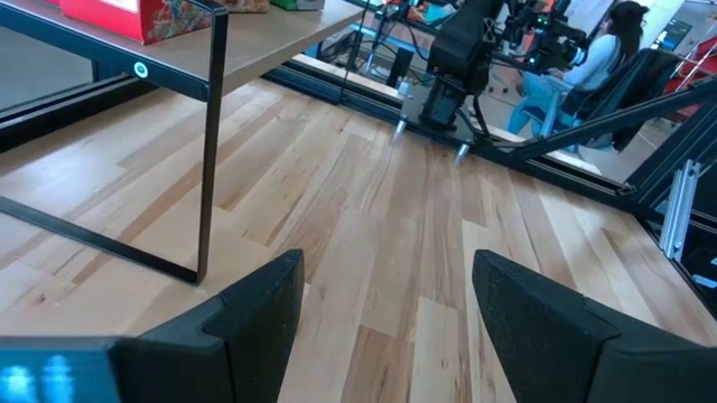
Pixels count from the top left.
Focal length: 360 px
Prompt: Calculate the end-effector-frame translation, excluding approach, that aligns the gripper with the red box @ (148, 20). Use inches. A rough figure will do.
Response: left: 5 inches; up: 3 inches

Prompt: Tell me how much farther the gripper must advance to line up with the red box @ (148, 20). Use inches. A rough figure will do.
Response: 4 inches

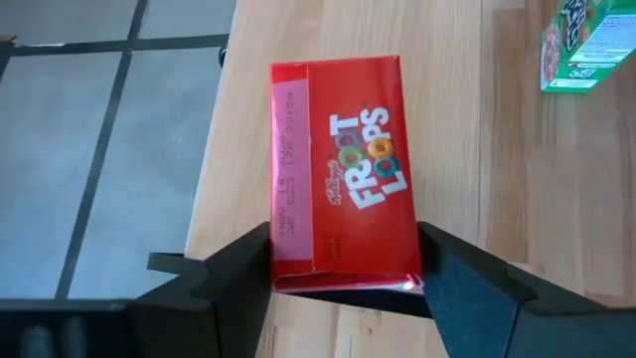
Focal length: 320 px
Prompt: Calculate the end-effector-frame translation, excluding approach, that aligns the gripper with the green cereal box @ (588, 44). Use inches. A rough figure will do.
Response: right: 8 inches; up: 3 inches

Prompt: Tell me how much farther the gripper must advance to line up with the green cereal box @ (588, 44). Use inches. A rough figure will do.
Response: 8 inches

